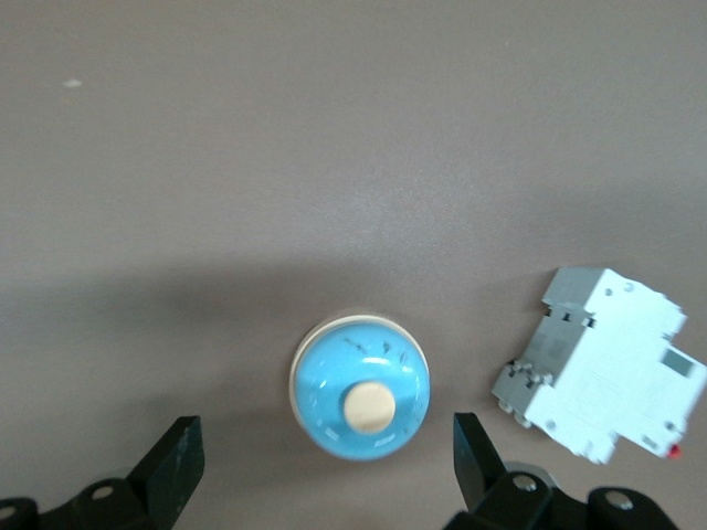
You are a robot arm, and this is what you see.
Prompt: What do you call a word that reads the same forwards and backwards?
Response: a palindrome

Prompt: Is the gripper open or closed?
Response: The gripper is open, with its two black fingers spread apart.

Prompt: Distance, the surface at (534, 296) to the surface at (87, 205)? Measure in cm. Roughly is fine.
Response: distance from the surface at (534, 296) to the surface at (87, 205) is roughly 22 cm

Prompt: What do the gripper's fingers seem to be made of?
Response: They look like black plastic or painted metal, with screws or bolts in them.

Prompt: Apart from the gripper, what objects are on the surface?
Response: a round lidded item, an electrical module

